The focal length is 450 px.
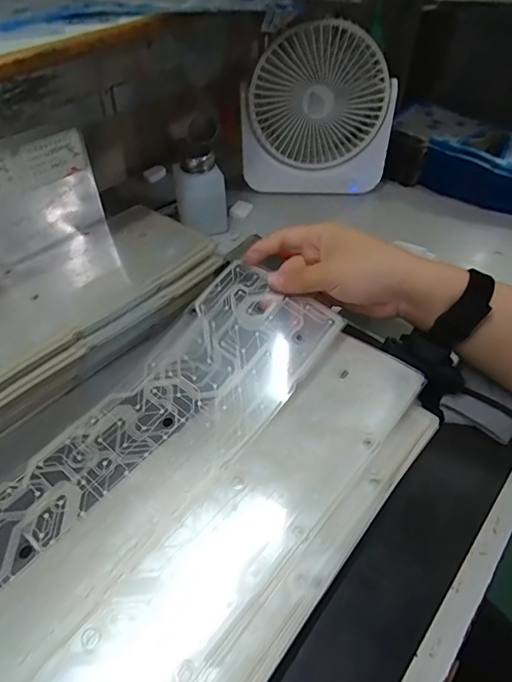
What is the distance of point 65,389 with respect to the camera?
0.40 metres

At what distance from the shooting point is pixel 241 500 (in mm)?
311

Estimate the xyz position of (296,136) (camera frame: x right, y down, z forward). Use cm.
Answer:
(5.3, -27.2, 59.1)

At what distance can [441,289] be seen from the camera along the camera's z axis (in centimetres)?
36.0

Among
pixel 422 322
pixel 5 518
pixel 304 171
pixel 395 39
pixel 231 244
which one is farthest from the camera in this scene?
pixel 395 39

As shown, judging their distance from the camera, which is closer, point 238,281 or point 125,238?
point 238,281

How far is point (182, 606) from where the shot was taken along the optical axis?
268mm

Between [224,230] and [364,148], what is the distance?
21.9 centimetres

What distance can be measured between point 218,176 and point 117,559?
0.42 metres

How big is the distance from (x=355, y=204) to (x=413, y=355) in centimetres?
33.5

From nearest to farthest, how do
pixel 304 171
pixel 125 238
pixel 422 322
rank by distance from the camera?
pixel 422 322 → pixel 125 238 → pixel 304 171

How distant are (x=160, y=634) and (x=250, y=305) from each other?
0.814 ft

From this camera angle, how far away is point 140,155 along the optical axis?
0.71 meters

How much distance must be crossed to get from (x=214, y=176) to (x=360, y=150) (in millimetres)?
211

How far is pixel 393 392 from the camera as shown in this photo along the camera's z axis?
14.43 inches

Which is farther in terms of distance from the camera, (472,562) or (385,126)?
(385,126)

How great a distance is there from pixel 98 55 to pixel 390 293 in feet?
0.90

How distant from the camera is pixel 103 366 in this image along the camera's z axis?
421 mm

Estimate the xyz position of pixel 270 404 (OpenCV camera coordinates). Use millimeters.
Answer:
(11, 50, 351)

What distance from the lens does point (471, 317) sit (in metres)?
0.35

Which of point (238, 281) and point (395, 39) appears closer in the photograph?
point (238, 281)

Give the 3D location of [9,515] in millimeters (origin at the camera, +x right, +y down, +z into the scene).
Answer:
(-171, 121, 308)

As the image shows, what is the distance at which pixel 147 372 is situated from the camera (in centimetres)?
38.2
